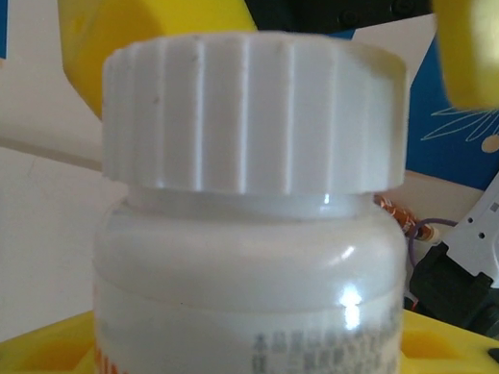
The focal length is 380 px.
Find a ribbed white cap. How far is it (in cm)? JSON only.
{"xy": [237, 113], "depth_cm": 3.9}
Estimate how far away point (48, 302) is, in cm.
37.8
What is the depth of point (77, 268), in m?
0.43
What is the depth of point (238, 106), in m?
0.04
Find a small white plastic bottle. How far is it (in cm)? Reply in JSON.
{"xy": [250, 261], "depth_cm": 4.0}
